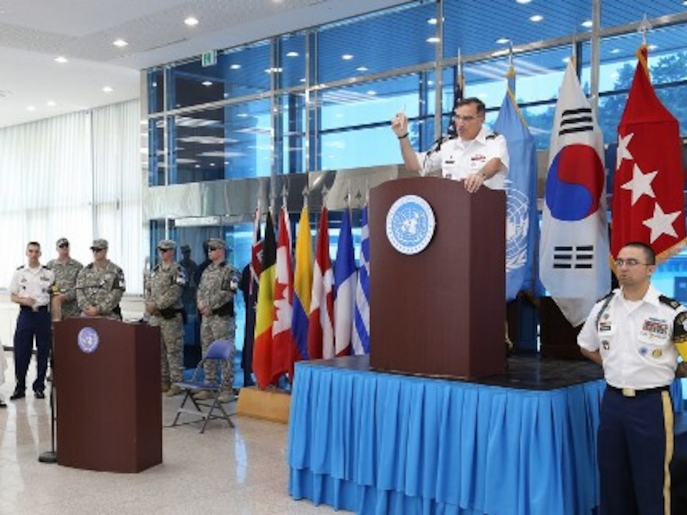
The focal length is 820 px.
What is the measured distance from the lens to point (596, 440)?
12.4ft

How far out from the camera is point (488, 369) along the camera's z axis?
4.16 meters

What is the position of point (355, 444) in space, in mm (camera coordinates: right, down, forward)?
(65, 999, 4380)

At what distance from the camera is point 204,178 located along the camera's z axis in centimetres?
950

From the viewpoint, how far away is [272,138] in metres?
8.61

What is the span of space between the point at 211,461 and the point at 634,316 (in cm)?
328

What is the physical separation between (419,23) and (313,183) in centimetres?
180

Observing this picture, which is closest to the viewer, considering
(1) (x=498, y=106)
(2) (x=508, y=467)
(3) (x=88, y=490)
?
(2) (x=508, y=467)

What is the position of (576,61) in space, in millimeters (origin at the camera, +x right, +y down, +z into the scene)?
(1778, -1501, 6294)

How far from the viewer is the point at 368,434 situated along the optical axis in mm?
4290

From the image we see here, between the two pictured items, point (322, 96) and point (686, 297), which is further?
point (322, 96)

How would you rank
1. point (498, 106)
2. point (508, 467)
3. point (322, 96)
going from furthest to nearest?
point (322, 96), point (498, 106), point (508, 467)

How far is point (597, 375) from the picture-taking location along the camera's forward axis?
4.26 m

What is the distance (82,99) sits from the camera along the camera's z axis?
1162 centimetres

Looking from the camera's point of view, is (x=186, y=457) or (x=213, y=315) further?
(x=213, y=315)

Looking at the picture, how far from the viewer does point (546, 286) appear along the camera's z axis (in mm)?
5294

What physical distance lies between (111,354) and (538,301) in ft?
9.35

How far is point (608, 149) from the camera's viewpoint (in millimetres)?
5913

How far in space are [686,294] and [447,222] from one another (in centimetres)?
277

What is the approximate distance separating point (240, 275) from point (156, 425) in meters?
2.80

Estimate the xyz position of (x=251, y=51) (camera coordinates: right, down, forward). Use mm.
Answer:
(-1002, -2239, 8897)

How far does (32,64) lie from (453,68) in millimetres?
5057

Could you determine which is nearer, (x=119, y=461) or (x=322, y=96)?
(x=119, y=461)
